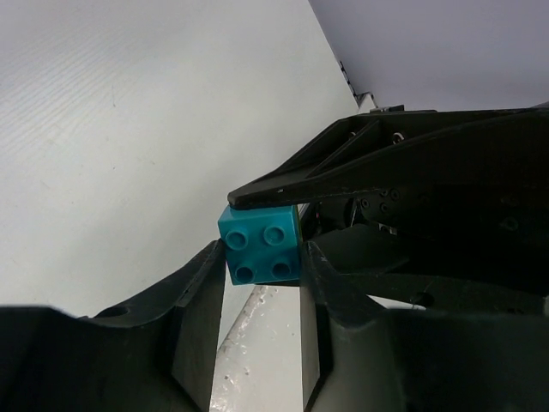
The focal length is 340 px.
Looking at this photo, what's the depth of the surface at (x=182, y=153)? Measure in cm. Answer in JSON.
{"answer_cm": 38.8}

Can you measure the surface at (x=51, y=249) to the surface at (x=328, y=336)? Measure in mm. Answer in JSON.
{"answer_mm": 311}

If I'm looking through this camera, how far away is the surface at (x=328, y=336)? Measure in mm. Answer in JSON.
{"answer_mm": 64}

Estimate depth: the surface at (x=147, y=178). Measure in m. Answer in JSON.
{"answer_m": 0.359}

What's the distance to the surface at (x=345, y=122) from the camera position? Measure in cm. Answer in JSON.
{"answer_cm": 16.9}

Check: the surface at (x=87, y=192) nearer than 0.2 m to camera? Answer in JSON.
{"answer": false}

